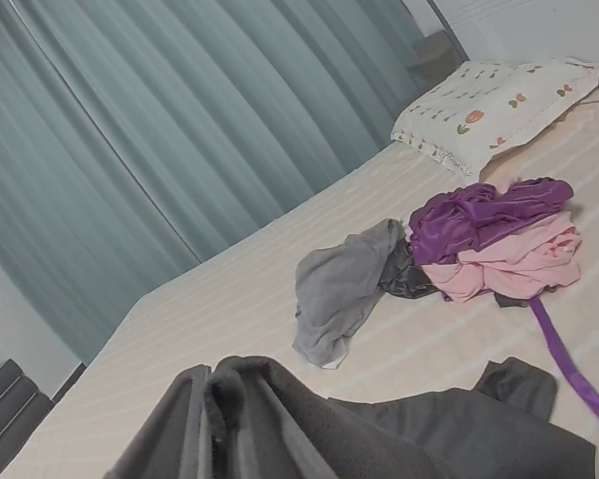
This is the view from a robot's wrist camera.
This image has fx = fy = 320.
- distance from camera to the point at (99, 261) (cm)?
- Its depth is about 189.7cm.
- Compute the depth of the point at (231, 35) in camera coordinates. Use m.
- It's 1.377m away.
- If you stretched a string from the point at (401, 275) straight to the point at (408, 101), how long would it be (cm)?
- It comes to 126.8cm.
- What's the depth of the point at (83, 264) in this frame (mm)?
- 1908mm or so.
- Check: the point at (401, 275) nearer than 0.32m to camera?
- no
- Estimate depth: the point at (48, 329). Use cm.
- That's 217.3cm.
